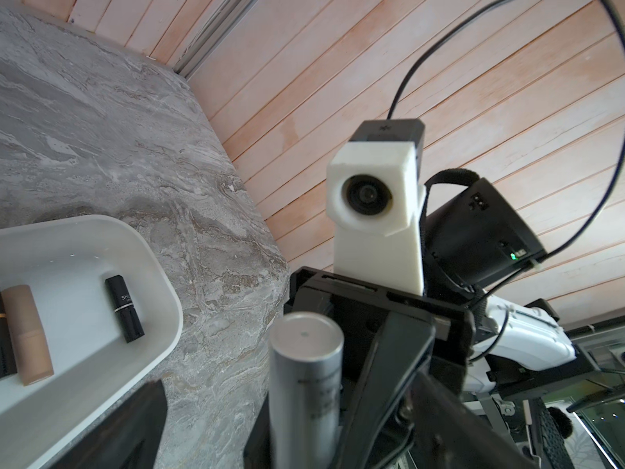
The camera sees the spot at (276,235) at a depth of 0.752 meters.
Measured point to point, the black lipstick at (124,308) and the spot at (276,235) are 0.485 meters apart.
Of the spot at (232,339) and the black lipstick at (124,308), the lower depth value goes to the black lipstick at (124,308).
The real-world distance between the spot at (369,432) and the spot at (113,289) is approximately 0.321 meters.
